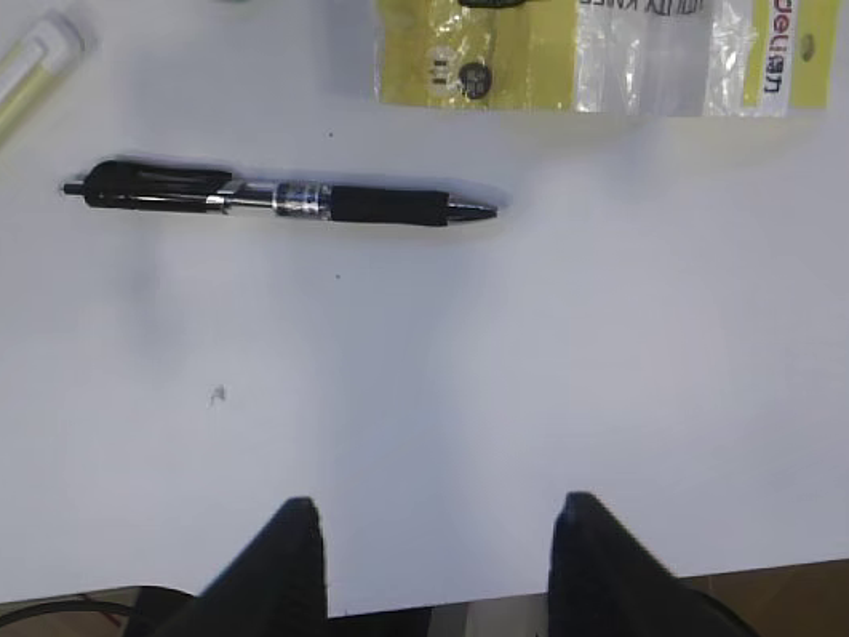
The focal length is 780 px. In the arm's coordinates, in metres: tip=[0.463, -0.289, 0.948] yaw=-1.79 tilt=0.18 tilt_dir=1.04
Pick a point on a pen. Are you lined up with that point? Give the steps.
Pen: at (128, 184)
Spot straight below the gripper: (499, 266)
Offset right in the image ≈ -0.124 m
Offset up in the image ≈ 0.024 m
Image right, in the arm's axes = (cos(yaw), sin(yaw)) = (cos(-1.79), sin(-1.79)) = (-0.217, -0.976)
Image up, in the arm's axes = (-sin(yaw), cos(yaw)) = (0.976, -0.217)
Move = offset right · image right + offset up · image up = -0.124 · (-0.217, -0.976) + 0.024 · (0.976, -0.217) = (0.050, 0.116) m
New position = tip + move = (0.463, -0.289) + (0.050, 0.116) = (0.513, -0.173) m
Distance to move = √(0.050² + 0.116²) = 0.126 m
Lined up (within 0.02 m)? 0.126 ≥ 0.02, so no
